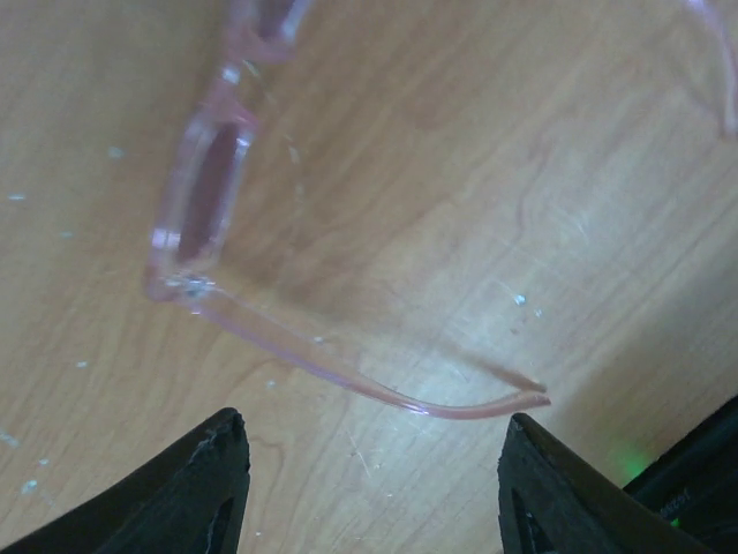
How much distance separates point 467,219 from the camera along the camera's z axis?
167mm

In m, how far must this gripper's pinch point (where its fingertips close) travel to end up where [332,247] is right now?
0.091

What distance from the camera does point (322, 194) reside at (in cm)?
16.8

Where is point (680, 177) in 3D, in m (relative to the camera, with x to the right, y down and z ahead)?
(0.109, -0.034, 0.156)

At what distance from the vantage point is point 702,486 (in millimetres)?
185

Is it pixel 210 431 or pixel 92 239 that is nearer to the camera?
pixel 210 431

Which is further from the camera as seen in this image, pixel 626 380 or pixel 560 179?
pixel 626 380

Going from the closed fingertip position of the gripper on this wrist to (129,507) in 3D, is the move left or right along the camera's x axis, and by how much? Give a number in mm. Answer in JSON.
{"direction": "left", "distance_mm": 32}

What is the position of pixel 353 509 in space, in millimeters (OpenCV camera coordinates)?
(-7, 111, 213)

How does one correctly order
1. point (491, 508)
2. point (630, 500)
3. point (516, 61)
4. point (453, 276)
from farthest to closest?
point (491, 508) → point (453, 276) → point (516, 61) → point (630, 500)

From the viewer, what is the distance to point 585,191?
160mm

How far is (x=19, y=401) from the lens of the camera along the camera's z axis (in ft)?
0.688

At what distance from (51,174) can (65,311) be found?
0.191 ft

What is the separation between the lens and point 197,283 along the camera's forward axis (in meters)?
0.184

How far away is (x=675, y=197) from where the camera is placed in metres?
0.158

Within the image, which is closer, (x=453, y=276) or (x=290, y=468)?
(x=453, y=276)

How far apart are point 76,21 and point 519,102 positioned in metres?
0.157

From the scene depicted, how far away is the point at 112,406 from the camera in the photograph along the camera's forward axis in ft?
0.677

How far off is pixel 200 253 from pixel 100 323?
58 millimetres

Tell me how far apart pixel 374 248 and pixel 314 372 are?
6.0cm

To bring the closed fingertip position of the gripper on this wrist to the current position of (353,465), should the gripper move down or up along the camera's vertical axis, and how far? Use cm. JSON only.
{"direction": "down", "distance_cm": 5.4}

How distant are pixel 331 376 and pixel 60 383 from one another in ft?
0.415

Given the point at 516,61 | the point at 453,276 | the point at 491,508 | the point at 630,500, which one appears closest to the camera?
the point at 630,500

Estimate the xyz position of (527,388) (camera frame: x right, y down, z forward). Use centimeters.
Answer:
(6.6, 4.7, 18.6)

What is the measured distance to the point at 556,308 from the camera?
17.4cm

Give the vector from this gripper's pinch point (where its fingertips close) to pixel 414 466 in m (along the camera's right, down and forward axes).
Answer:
(0.019, 0.054, 0.107)

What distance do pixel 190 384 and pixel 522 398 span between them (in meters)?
0.144
